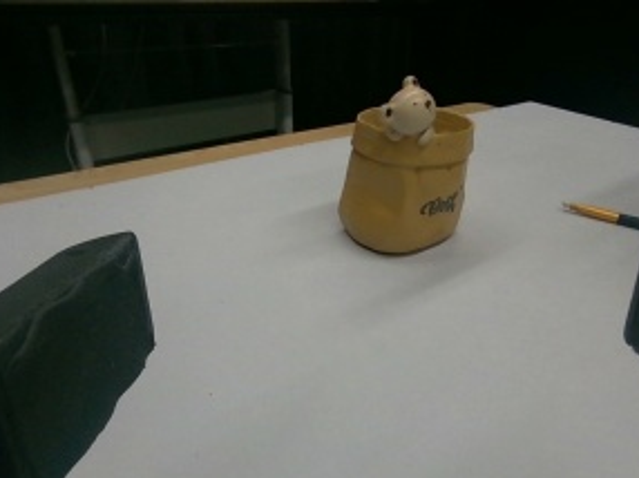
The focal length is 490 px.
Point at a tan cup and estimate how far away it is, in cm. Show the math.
Location: (403, 190)
Edges: (392, 254), (412, 137)
Size in pixels = √((412 − 392)² + (254 − 137)²) = 119 px
Physical size ≈ 7.3 cm
Depth = focal length × physical size ÷ size in pixels = 490 × 7.3 ÷ 119 = 30.1 cm
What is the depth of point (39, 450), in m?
0.06
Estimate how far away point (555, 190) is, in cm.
42.1
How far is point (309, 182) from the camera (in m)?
0.42
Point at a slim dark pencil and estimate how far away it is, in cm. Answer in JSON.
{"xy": [597, 213], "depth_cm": 37.4}
